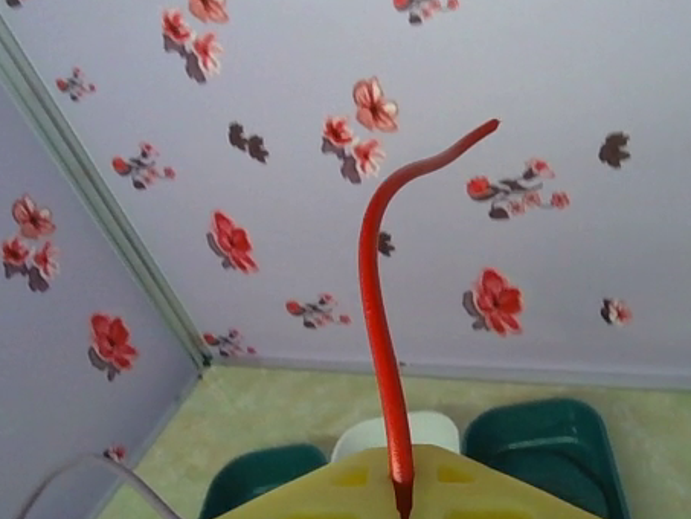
distance the surface at (119, 199) to the surface at (353, 319) = 43.2cm
more distant: the surface at (8, 12) or the surface at (153, 269) = the surface at (153, 269)
farther from camera (the surface at (334, 81) vs the surface at (353, 319)) = the surface at (353, 319)
the surface at (119, 199) distance from lens = 100.2cm
the surface at (217, 93) z distance from camera = 79.0cm
the surface at (8, 12) → the surface at (217, 93) length = 33.2cm
depth to the surface at (347, 435) = 77.8cm
